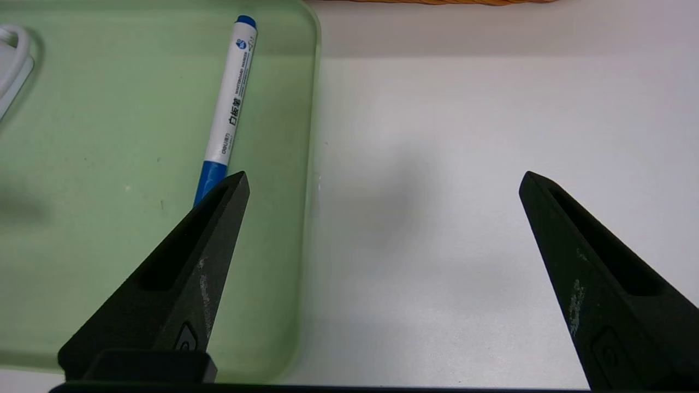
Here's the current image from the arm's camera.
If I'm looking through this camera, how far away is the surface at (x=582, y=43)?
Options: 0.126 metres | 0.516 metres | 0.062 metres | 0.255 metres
0.255 metres
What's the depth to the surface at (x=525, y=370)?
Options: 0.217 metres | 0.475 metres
0.217 metres
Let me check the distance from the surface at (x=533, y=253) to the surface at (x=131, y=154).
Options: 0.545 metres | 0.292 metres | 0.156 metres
0.292 metres
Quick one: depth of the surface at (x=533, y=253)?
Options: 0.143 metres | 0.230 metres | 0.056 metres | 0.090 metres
0.230 metres
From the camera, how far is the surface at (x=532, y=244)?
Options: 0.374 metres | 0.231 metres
0.231 metres
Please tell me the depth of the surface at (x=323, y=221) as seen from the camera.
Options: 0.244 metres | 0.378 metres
0.244 metres
